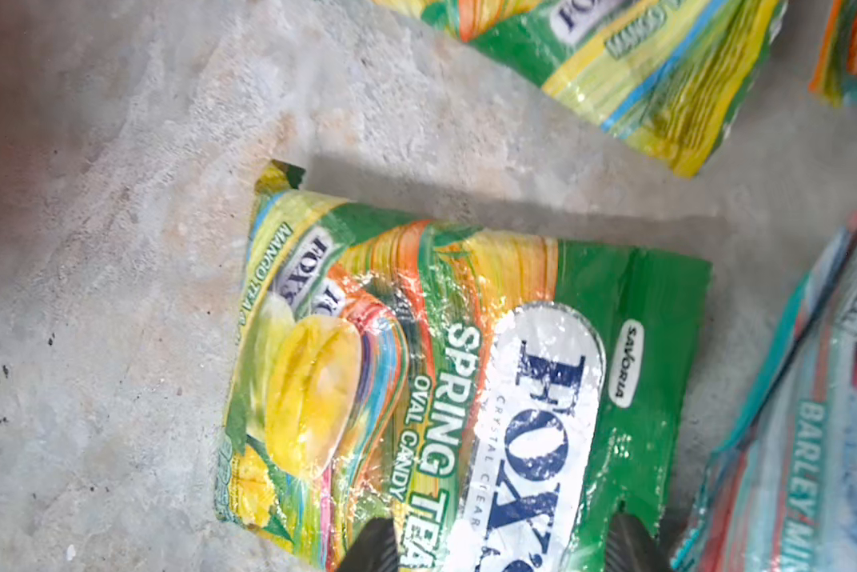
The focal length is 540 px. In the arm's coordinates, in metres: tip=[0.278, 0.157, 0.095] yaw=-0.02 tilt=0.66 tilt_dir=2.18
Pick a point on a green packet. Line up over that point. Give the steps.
Green packet: at (459, 374)
Where the gripper would land: (580, 446)
Gap right in the image ≈ -0.033 m
Gap up in the image ≈ 0.016 m
Image right, in the arm's axes = (cos(yaw), sin(yaw)) = (cos(-0.02), sin(-0.02)) = (1.000, -0.020)
Image up, in the arm's axes = (-sin(yaw), cos(yaw)) = (0.020, 1.000)
Move = gap right · image right + gap up · image up = -0.033 · (1.000, -0.020) + 0.016 · (0.020, 1.000) = (-0.033, 0.017) m
New position = tip + move = (0.278, 0.157) + (-0.033, 0.017) = (0.245, 0.174) m
Length of the move = √((-0.033)² + 0.017²) = 0.037 m
Lined up before the move (within 0.02 m)? 0.037 ≥ 0.02, so no
